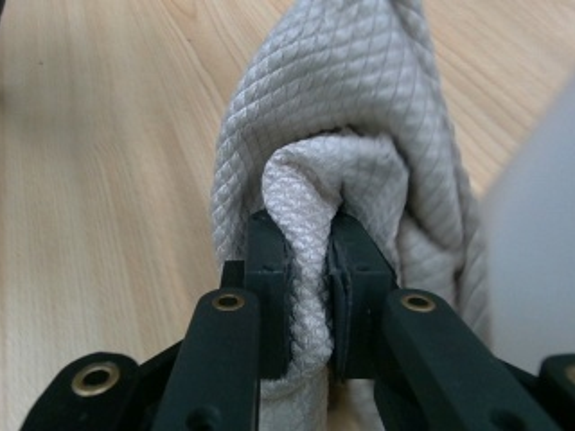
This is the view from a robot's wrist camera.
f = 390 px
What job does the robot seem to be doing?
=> It seems to be gripping a piece of cloth, perhaps to pick it up or move it.
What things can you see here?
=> A grey textured cloth, a black two-fingered gripper, a light wood-grain surface and part of a smooth pale object at the right edge.
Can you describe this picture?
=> A close-up view shows a black gripper pinching a fold of grey cloth with a diamond-like texture over a light wood-grain surface, with a smooth pale object partly visible on the right.
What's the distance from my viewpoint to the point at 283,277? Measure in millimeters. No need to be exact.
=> around 74 mm
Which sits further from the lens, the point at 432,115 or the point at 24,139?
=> the point at 24,139
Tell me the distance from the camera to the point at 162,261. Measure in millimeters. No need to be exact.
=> around 147 mm
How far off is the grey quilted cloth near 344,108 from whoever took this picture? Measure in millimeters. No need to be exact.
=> around 84 mm
